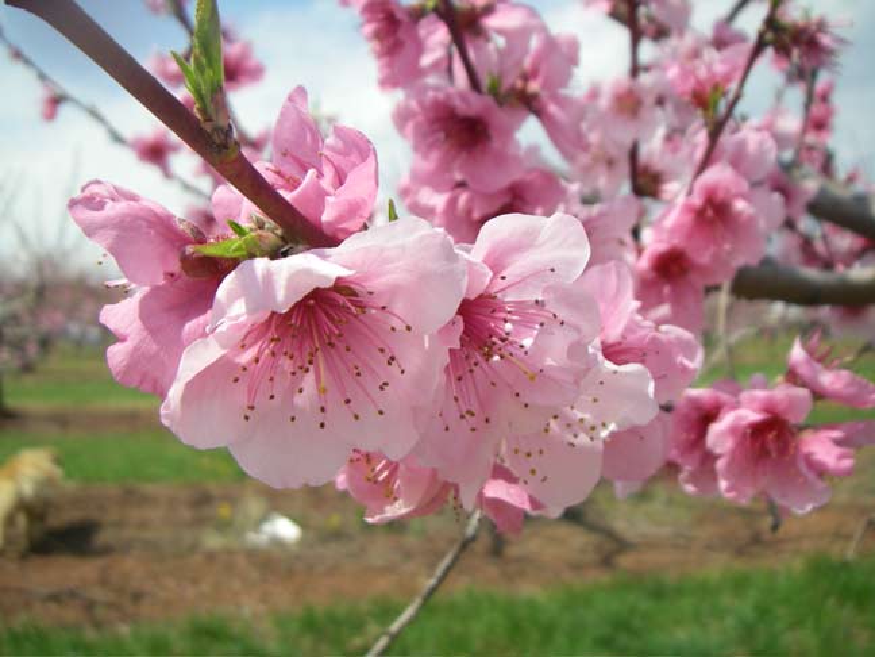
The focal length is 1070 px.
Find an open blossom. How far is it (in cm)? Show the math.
Pixel: (322, 354)
Endpoints: (189, 444), (457, 257)
Size in the image = √((457 - 189)² + (444 - 257)²) = 327 px
Real size ≈ 3.8 cm
Distance = focal length · real size / size in the image = 1070 · 3.8 / 327 = 12.4 cm
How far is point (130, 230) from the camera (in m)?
0.122
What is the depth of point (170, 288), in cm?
12.4
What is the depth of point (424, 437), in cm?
12.5
